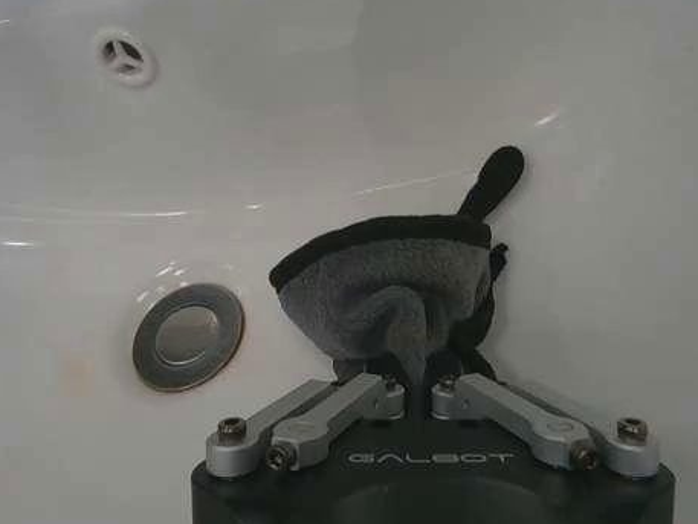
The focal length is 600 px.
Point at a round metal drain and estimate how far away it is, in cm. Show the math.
Pixel: (190, 333)
Endpoints: (143, 380), (230, 294)
Span in pixels = √((230 - 143)² + (380 - 294)²) = 122 px
Physical span ≈ 5.8 cm
Distance from the camera = focal length · physical span / span in pixels = 600 · 5.8 / 122 = 28.5 cm
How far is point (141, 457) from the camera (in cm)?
26.7
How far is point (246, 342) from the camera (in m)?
0.289
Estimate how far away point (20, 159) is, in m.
0.321
